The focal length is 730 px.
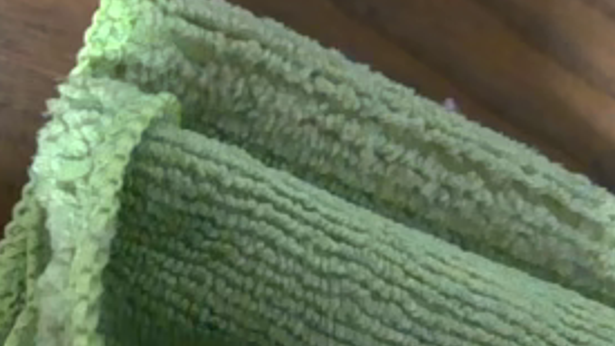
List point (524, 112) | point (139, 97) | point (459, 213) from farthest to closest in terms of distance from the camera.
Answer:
point (524, 112), point (459, 213), point (139, 97)

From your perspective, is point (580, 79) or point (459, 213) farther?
point (580, 79)

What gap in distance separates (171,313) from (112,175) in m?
0.02

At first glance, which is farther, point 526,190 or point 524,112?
point 524,112

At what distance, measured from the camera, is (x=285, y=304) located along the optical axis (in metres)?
0.09

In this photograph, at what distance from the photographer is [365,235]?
87 millimetres

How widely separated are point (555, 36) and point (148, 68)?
76mm

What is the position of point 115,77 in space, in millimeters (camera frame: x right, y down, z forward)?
(-22, -11, 81)

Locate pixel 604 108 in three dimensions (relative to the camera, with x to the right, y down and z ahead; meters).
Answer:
(0.053, -0.012, 0.133)

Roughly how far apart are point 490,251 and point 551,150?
0.04 m

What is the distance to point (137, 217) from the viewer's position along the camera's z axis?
7.8 cm

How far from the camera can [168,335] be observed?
83mm

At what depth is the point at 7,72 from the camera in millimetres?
94

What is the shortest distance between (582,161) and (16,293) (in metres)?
0.10

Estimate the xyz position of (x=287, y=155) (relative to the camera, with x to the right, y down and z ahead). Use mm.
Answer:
(-3, -2, 90)

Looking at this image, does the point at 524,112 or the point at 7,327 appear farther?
the point at 524,112

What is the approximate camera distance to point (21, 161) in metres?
0.10

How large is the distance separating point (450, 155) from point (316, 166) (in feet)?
0.06

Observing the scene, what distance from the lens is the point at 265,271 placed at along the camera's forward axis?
0.08 m

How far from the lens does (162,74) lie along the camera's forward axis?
0.270 feet

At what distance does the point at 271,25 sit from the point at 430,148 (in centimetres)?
2.7

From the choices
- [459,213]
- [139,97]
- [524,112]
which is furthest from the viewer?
[524,112]

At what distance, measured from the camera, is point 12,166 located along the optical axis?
96 millimetres
